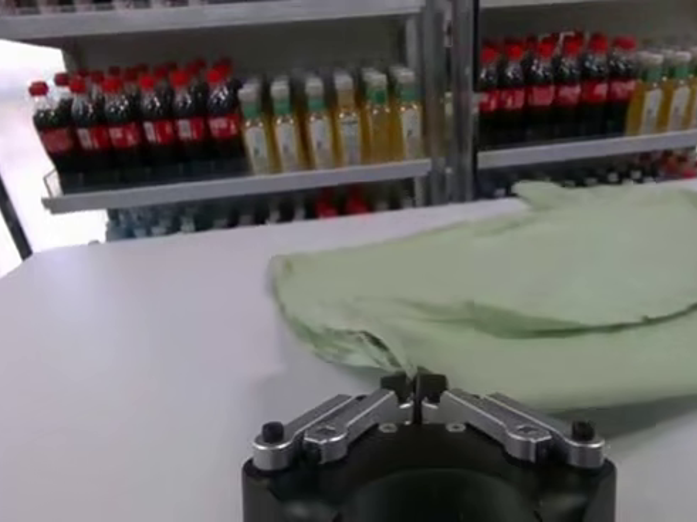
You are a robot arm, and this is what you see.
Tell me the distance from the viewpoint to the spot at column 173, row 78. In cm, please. Close to 106.6 cm.
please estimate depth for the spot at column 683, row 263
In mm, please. The depth is 414 mm.
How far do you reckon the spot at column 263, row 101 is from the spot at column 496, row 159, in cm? About 57.8 cm apart.
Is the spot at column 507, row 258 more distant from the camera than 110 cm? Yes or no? No
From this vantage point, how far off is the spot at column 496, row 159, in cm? Roughly 113.5 cm from the viewpoint.
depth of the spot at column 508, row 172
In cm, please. It's about 137.8 cm away.
